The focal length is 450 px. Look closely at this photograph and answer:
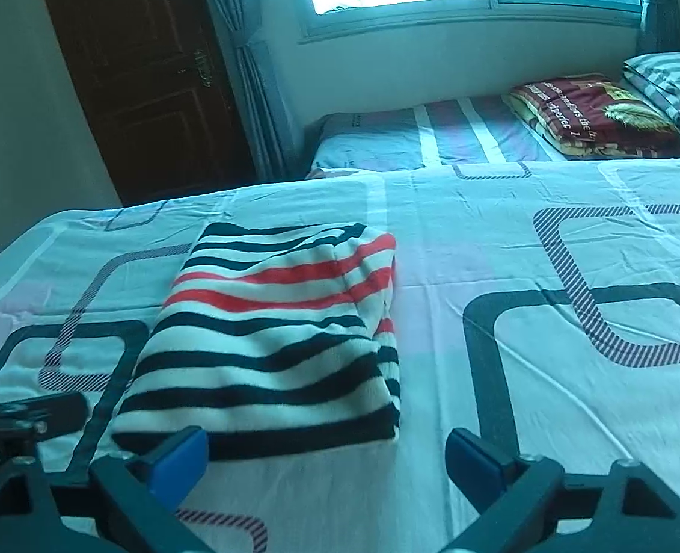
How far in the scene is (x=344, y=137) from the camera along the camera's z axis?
1.660 m

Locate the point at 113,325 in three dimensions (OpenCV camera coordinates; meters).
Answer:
(-0.260, 0.051, 0.464)

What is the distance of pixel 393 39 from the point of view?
1740 mm

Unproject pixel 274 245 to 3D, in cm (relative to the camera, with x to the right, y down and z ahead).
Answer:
(-7.1, -3.5, 48.3)

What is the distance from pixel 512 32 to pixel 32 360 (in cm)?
203.1

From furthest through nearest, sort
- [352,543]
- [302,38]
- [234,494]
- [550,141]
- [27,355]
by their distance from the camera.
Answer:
[302,38]
[550,141]
[27,355]
[234,494]
[352,543]

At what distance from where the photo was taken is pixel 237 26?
5.390 feet

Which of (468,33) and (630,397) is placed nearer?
(630,397)

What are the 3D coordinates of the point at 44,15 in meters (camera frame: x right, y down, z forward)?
(-1.489, -1.410, 1.628)

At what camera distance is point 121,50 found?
5.912ft

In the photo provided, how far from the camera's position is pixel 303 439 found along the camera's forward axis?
11.22 inches

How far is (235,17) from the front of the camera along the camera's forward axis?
161.4 cm

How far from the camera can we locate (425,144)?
4.920 feet

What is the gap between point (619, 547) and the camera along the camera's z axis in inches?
1.94

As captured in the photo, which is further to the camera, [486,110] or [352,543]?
[486,110]

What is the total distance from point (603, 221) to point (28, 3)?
254.9 cm

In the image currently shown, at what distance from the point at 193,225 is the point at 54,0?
209.8 centimetres

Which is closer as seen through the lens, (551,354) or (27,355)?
(551,354)

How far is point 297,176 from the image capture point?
194.5 cm

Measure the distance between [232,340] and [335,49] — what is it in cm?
178.1

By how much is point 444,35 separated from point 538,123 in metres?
0.635

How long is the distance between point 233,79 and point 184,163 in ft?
1.788

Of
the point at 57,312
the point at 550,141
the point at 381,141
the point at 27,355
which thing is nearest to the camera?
the point at 27,355
